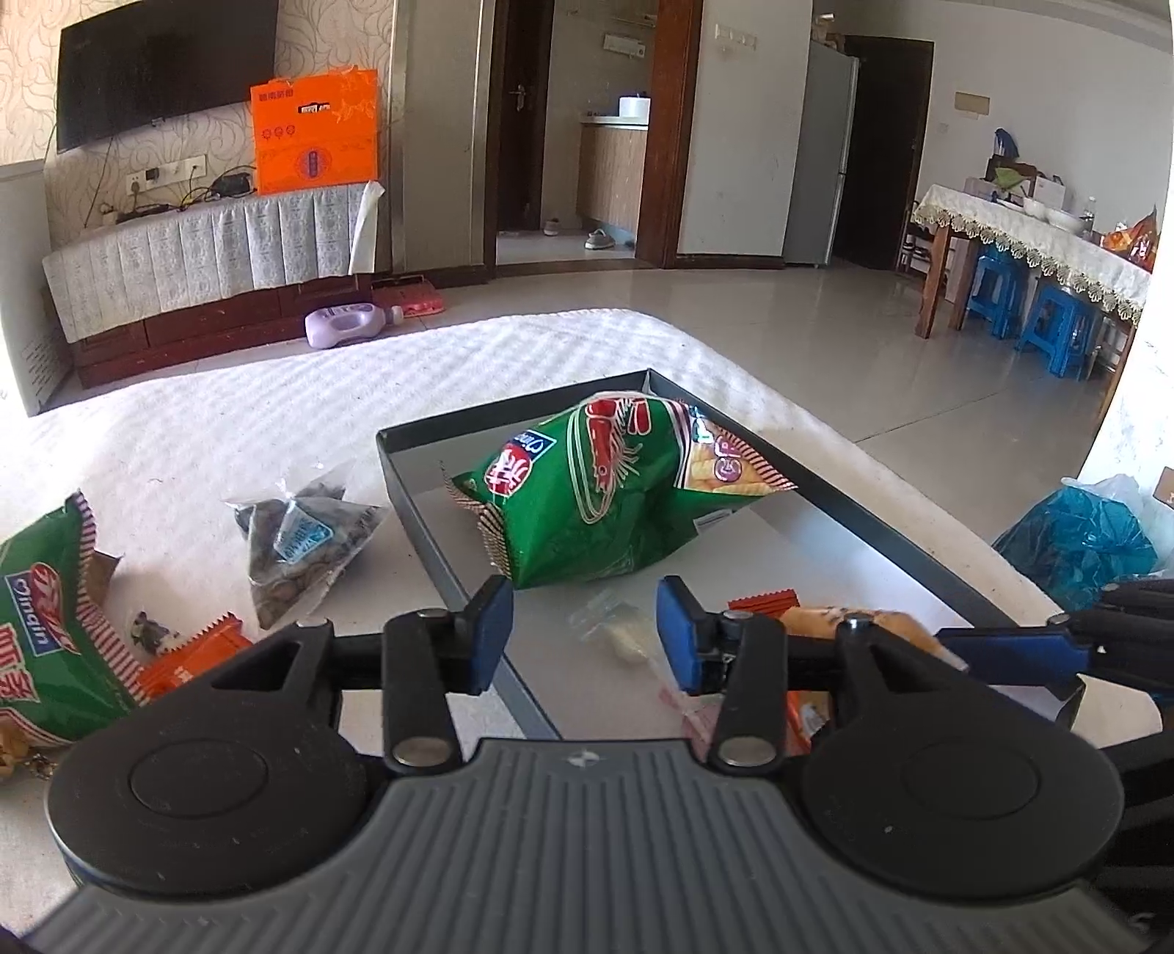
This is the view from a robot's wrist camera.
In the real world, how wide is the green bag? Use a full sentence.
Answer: The width of the green bag is 4.0 inches.
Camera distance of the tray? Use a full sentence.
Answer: By my estimate, the tray is 8.9 inches from the camera.
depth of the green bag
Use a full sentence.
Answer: The green bag sits 7.8 inches from the camera.
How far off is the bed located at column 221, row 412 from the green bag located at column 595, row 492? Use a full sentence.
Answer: Taking depth into account, the green bag and the bed are 12.5 inches apart.
